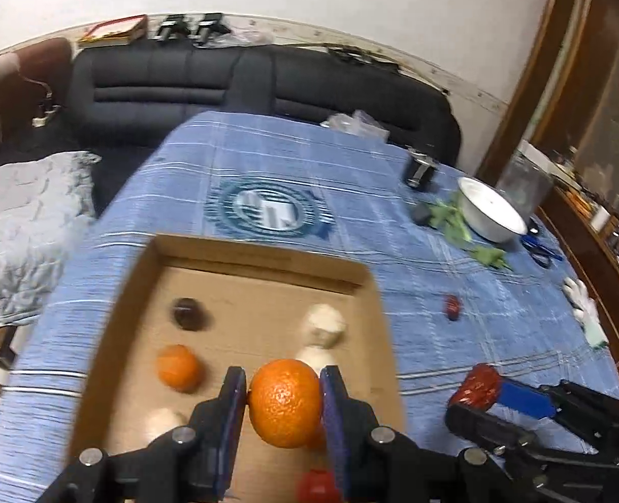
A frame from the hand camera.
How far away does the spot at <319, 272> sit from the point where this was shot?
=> 27.7 cm
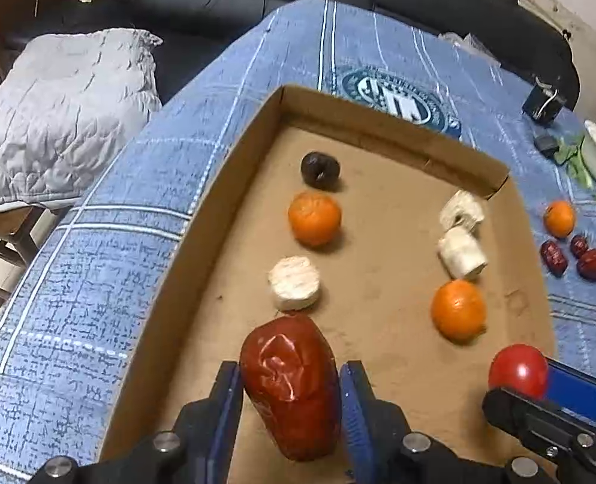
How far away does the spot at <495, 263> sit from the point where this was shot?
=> 24.4 cm
